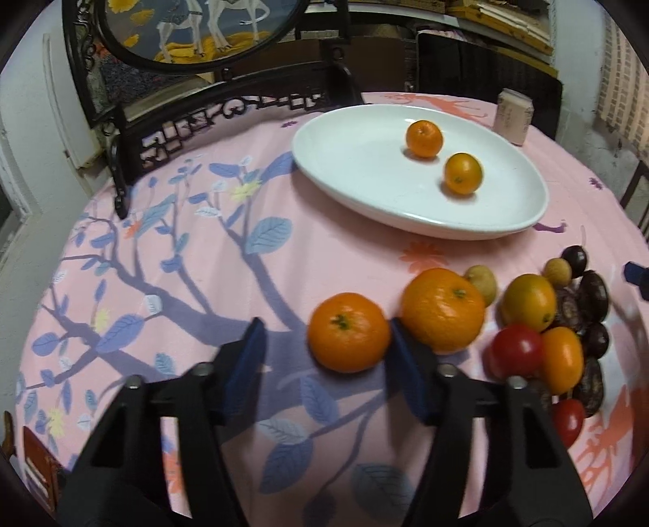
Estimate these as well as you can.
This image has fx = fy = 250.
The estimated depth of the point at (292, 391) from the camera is 4in.
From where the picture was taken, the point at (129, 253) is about 7in away.
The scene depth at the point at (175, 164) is 11in.
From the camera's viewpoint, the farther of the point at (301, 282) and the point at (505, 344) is the point at (301, 282).
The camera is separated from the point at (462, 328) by 4in.
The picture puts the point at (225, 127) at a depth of 12in.
